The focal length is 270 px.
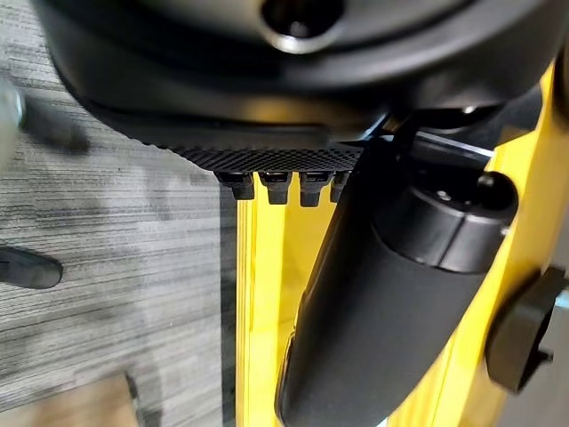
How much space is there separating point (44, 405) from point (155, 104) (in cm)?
79.3

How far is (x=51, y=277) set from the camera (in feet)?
1.71

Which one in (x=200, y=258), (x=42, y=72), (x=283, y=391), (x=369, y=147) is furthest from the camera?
(x=200, y=258)

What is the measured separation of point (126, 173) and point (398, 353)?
0.66 m

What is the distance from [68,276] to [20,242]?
0.334ft

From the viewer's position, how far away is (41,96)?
470mm

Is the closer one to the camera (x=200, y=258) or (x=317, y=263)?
(x=317, y=263)

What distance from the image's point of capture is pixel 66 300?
1.809ft

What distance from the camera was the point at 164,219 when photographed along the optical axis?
64.4 centimetres

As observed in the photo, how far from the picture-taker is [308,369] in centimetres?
7.6

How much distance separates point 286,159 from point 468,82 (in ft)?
0.17

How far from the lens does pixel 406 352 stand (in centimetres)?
6.5

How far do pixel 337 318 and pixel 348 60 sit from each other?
5.4cm

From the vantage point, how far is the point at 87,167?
1.748 feet

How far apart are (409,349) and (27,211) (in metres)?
0.68

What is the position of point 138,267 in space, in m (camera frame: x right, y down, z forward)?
(-0.373, 0.100, 0.627)

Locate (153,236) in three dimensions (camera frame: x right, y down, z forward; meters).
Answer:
(-0.343, 0.027, 0.635)

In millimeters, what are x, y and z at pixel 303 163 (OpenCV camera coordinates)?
(2, -21, 90)

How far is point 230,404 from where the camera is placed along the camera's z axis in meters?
0.91

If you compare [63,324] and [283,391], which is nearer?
[283,391]

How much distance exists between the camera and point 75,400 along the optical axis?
55.3 centimetres

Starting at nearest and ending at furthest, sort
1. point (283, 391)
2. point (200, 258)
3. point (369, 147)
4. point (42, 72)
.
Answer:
point (369, 147) < point (283, 391) < point (42, 72) < point (200, 258)

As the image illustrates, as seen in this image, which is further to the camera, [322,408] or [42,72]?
[42,72]
